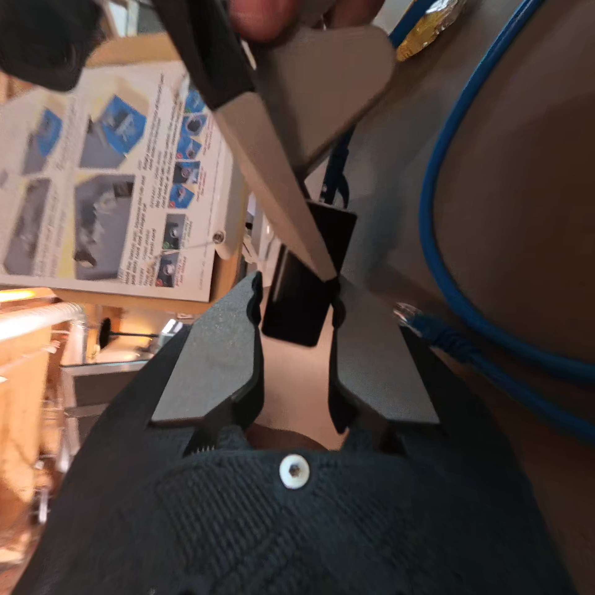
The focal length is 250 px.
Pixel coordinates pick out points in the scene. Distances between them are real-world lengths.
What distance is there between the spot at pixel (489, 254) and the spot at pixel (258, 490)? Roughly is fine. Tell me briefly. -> About 4 in.
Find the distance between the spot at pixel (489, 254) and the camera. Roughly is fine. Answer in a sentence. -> It's roughly 4 in from the lens.
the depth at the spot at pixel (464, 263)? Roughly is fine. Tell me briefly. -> About 4 in from the camera.
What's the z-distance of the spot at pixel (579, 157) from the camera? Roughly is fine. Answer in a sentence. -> It's roughly 3 in from the lens.
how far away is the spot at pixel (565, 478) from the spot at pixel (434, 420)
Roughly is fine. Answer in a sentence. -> My estimate is 2 in.
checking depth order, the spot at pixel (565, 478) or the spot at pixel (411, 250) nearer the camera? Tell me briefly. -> The spot at pixel (565, 478), by the look of it.
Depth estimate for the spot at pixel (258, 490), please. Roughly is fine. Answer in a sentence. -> Its depth is about 2 in.
